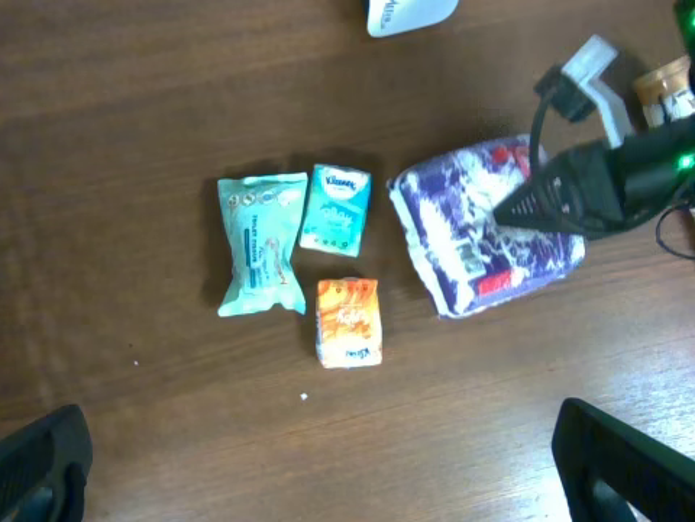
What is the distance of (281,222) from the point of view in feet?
1.30

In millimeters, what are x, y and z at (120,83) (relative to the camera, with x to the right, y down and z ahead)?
(-212, -166, 428)

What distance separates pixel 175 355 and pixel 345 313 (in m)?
0.16

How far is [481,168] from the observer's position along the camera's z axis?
391 millimetres

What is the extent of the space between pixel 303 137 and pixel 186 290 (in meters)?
0.18

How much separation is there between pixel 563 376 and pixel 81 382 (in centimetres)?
44.2

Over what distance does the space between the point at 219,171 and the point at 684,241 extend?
459 mm

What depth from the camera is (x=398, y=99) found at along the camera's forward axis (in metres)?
0.46

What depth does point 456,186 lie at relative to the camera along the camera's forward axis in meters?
0.39

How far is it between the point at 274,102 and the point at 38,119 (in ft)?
0.71

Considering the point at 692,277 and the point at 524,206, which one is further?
the point at 692,277

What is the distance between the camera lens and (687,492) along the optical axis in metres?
0.06

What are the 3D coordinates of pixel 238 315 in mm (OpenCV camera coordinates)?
(-100, 49, 423)

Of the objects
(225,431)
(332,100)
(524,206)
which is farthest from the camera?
(332,100)

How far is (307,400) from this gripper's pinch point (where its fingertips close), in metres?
0.34

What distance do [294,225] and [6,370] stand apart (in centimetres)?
28.3

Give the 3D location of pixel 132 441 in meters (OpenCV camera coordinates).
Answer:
(-0.190, 0.159, 0.403)

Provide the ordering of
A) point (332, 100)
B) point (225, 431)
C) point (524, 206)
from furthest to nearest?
point (332, 100)
point (225, 431)
point (524, 206)

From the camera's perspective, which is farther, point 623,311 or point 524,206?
point 623,311

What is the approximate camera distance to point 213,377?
415 millimetres

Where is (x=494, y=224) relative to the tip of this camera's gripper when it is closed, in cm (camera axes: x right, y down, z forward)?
(12.5, -6.4, 29.4)

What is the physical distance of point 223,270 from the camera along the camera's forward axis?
16.69 inches

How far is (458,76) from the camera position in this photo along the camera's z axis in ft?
1.53

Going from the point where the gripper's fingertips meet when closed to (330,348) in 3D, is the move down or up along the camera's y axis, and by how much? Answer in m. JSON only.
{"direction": "down", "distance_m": 0.041}

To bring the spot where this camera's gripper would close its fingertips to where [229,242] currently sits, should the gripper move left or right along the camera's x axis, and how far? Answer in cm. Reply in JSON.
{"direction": "left", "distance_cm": 9.6}

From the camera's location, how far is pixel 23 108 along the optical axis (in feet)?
1.36
